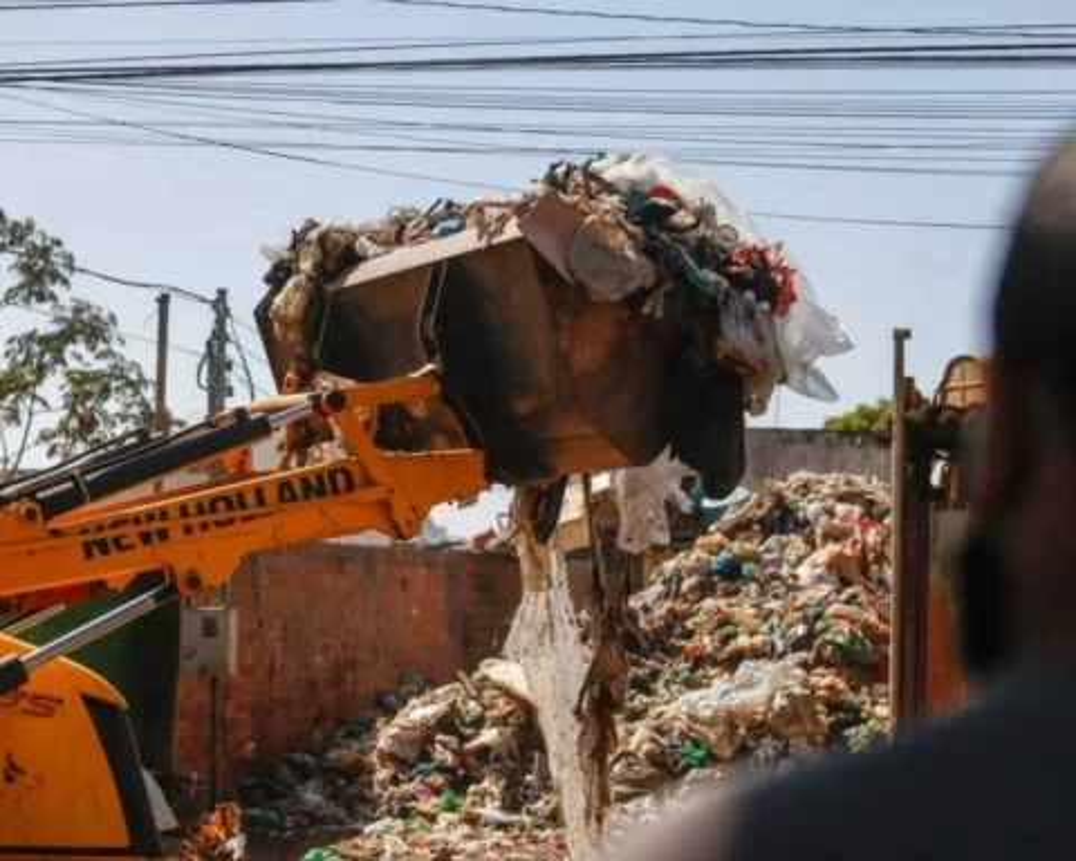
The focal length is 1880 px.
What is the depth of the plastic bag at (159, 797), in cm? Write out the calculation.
Edges: (144, 767), (163, 833)
True span ≈ 32.2 cm
Span in the image = √((163 - 144)² + (833 - 767)²) = 69 px
Depth = focal length × true span / span in the image = 1880 × 32.2 / 69 = 877.3 cm
